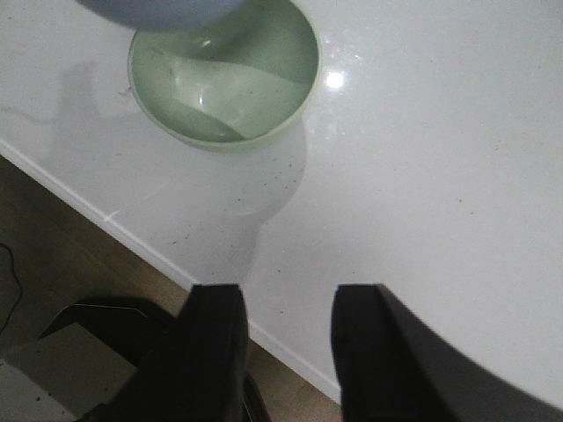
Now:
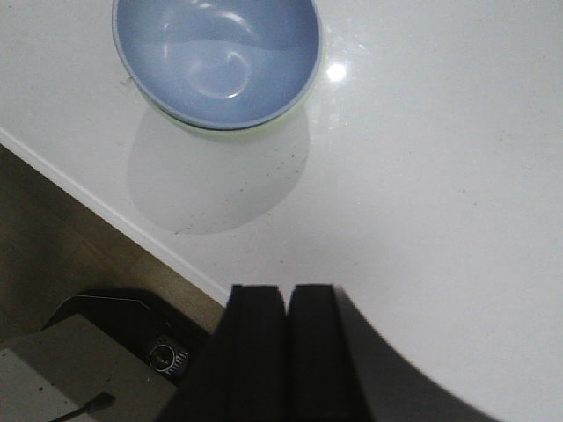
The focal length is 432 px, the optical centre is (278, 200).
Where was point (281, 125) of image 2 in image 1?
[279, 134]
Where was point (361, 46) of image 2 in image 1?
[357, 56]
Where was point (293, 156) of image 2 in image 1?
[290, 165]
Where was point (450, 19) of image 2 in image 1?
[446, 30]
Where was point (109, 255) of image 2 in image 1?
[107, 263]
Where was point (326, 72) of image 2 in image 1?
[324, 82]
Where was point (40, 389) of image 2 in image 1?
[38, 398]
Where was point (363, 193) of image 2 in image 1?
[361, 203]
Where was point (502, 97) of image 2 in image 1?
[498, 106]
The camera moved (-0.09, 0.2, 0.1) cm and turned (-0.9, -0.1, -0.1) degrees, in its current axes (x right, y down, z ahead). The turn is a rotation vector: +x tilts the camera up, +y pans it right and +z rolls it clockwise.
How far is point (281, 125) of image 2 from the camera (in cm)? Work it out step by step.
Same point in image 1: (279, 134)
Lens distortion: small
Without the rotation = (279, 134) rotated by (0.9, 0.1, 0.1) degrees = (280, 127)
Parallax in y = 127 − 125 = 2 px, too small to triangulate
Estimated depth ≈ 34.6 cm
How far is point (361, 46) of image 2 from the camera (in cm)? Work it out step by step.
Same point in image 1: (357, 56)
Lens distortion: small
Without the rotation = (357, 56) rotated by (0.9, 0.1, 0.1) degrees = (358, 49)
Parallax in x = 358 − 361 = -3 px, too small to triangulate
Estimated depth ≈ 36.5 cm
